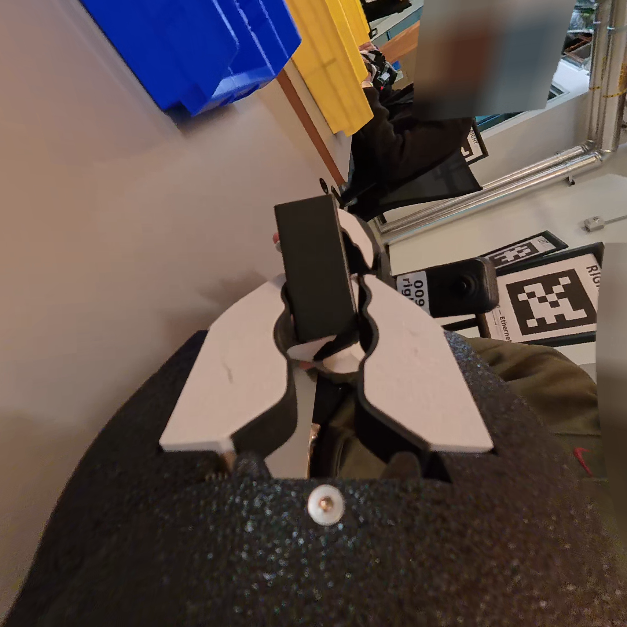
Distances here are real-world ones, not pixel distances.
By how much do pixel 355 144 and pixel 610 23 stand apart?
3.133 metres

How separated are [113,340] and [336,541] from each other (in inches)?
7.93

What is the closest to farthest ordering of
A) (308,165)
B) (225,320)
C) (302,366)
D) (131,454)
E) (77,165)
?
1. (131,454)
2. (225,320)
3. (77,165)
4. (302,366)
5. (308,165)

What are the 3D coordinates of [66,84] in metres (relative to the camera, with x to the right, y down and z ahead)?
(-0.172, -0.161, 0.210)

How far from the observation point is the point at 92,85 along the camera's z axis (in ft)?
0.742

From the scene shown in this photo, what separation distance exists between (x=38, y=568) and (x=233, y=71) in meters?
0.508

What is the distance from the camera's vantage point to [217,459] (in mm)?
64

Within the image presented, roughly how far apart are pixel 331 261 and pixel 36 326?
168 millimetres

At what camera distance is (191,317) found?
25.2 centimetres

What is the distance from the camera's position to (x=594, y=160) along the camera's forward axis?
2.889 m

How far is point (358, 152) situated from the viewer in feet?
3.361

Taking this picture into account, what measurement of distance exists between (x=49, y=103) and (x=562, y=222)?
3948 millimetres

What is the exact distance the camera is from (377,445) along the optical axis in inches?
2.88

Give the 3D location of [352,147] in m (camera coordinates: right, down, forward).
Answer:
(0.144, -0.602, 1.040)

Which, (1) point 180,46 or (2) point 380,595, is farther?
(1) point 180,46

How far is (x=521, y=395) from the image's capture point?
1.240 feet

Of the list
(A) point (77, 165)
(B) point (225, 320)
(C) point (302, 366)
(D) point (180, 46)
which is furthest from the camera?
(C) point (302, 366)

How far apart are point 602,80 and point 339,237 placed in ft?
13.740

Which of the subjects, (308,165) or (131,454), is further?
(308,165)

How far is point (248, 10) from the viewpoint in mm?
352

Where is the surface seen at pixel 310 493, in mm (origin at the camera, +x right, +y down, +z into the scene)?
(0, 31, 52)

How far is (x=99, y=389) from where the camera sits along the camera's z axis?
185mm

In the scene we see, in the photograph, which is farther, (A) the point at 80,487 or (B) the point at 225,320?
(B) the point at 225,320
